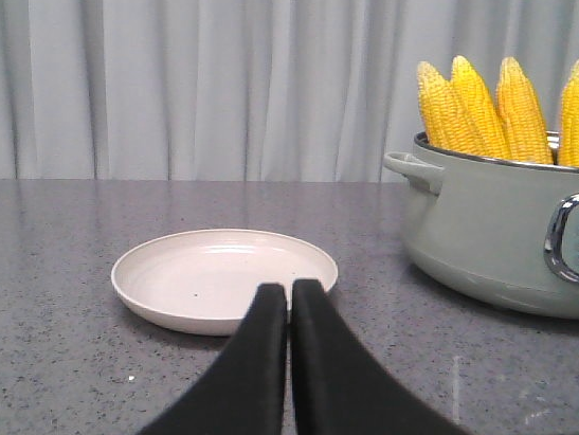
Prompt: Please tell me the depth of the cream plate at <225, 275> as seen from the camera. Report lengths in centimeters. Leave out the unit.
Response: 50.0

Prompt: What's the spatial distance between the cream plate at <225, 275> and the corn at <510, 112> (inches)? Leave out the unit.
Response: 13.9

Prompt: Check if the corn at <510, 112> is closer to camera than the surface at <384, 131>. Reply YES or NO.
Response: YES.

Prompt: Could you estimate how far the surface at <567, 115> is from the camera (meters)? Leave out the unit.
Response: 0.546

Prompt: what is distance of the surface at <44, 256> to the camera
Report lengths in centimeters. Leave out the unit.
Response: 55.0

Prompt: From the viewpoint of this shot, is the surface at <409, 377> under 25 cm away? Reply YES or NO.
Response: NO.

